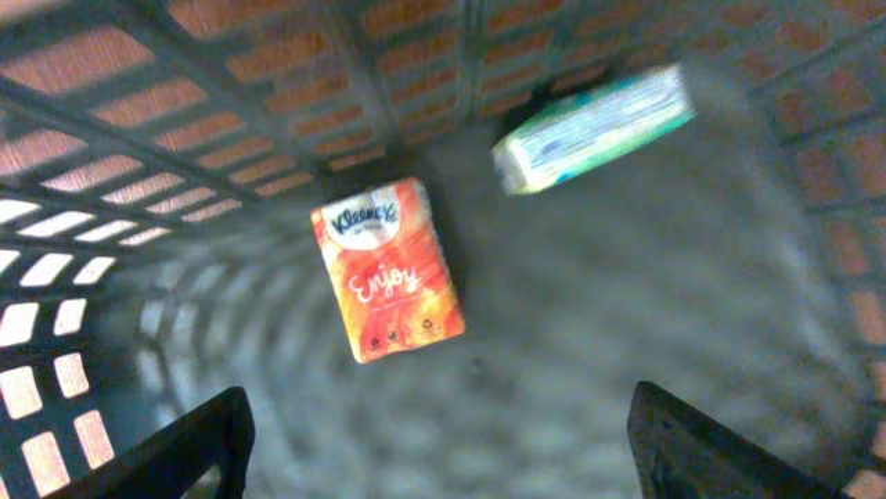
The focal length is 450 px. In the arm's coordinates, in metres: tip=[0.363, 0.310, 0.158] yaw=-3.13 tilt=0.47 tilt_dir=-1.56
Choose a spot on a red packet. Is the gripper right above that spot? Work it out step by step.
Red packet: at (374, 229)
Spot straight below the gripper: (443, 328)
Gap right in the image ≈ -0.032 m
Gap up in the image ≈ 0.045 m
Image right, in the arm's axes = (cos(yaw), sin(yaw)) = (cos(-3.13), sin(-3.13)) = (-1.000, -0.012)
Image up, in the arm's axes = (-sin(yaw), cos(yaw)) = (0.012, -1.000)
Move = gap right × image right + gap up × image up = -0.032 × (-1.000, -0.012) + 0.045 × (0.012, -1.000) = (0.033, -0.045) m
New position = tip + move = (0.363, 0.310) + (0.033, -0.045) = (0.396, 0.265) m
Length of the move = √(0.033² + (-0.045)²) = 0.056 m
Lined up (within 0.02 m)? 0.056 ≥ 0.02, so no
